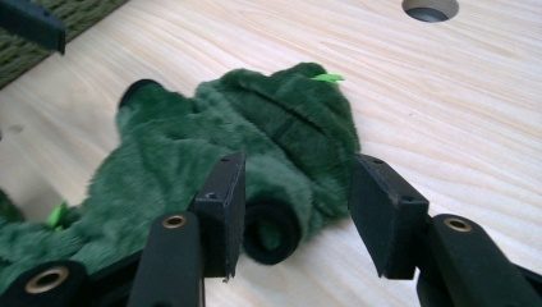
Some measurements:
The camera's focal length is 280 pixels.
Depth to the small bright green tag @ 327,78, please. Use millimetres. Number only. 193
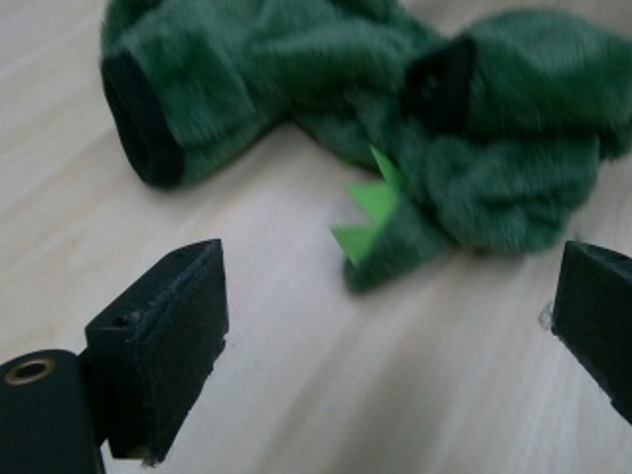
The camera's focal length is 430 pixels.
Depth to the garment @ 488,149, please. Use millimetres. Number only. 135
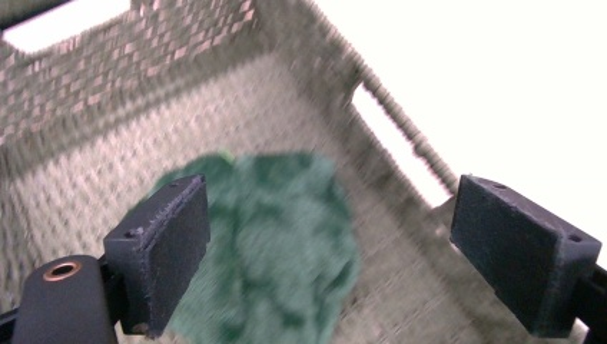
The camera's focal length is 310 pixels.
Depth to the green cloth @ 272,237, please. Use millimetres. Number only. 237
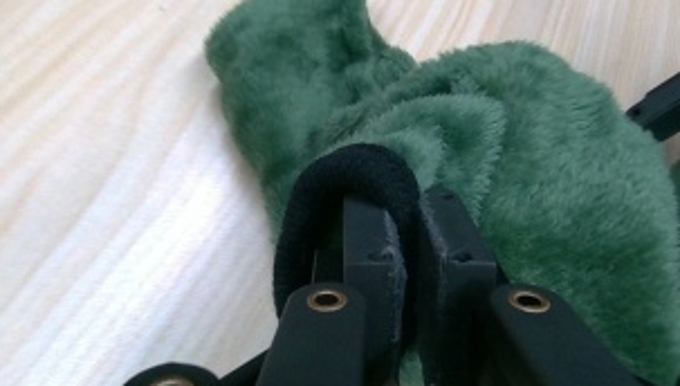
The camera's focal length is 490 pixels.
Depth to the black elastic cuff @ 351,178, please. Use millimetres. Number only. 99
